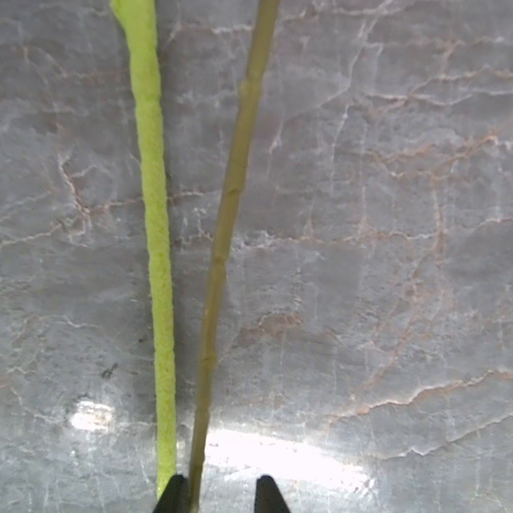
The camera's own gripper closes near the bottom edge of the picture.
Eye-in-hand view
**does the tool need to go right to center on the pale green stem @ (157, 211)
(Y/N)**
N

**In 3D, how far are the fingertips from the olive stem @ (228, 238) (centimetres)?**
The gap from the gripper tips to the olive stem @ (228, 238) is around 7.0 cm.

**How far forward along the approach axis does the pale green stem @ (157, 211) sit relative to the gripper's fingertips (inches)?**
Measured along the approach axis, the fingertips are short of the pale green stem @ (157, 211) by 1.5 in.

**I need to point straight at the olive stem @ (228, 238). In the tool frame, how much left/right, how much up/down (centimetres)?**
Aligning the claw with the olive stem @ (228, 238) in gripper coordinates takes 0.3 cm right and 5.7 cm up.

